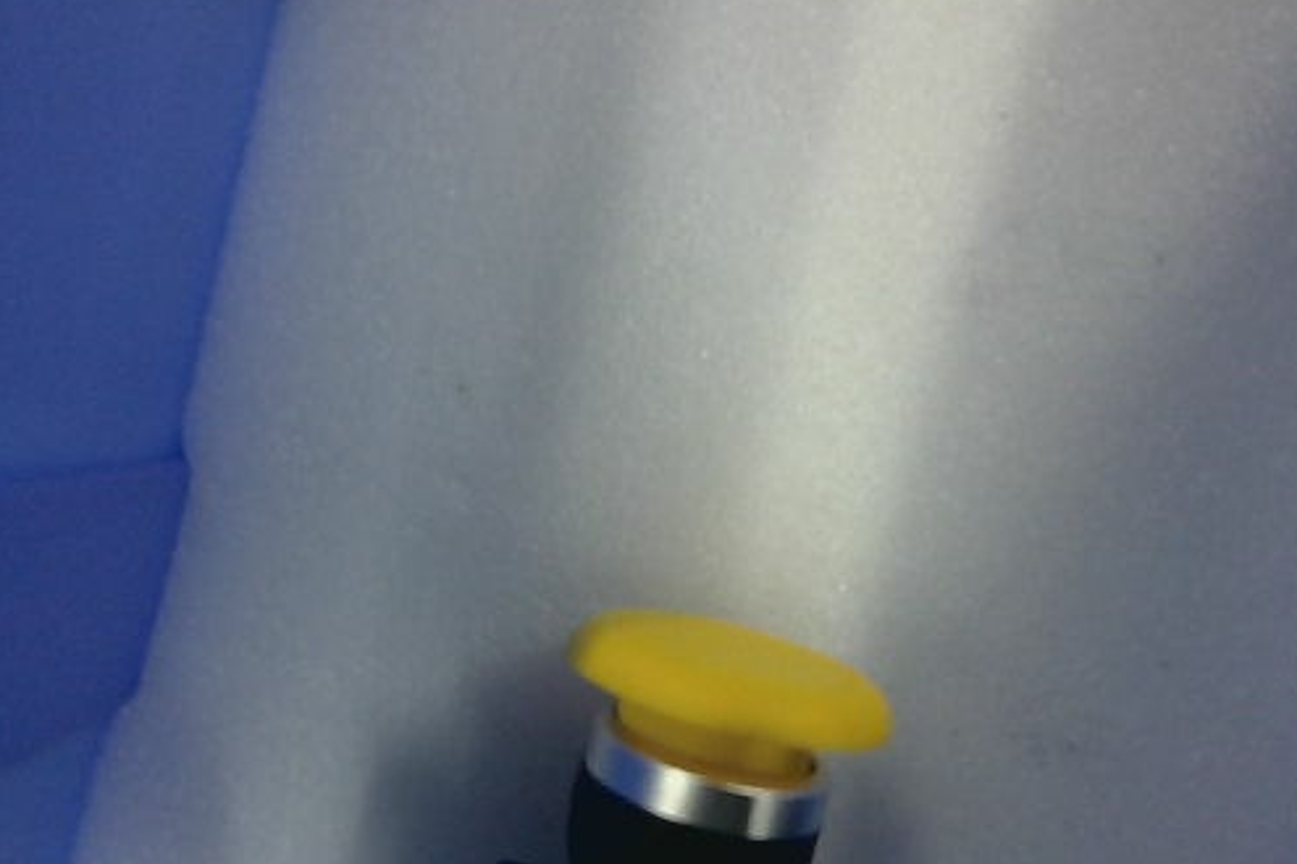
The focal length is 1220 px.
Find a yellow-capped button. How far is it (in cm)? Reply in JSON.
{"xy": [720, 699], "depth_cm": 15.1}
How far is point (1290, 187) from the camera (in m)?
0.174
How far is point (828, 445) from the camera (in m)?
0.175
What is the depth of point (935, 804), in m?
0.179
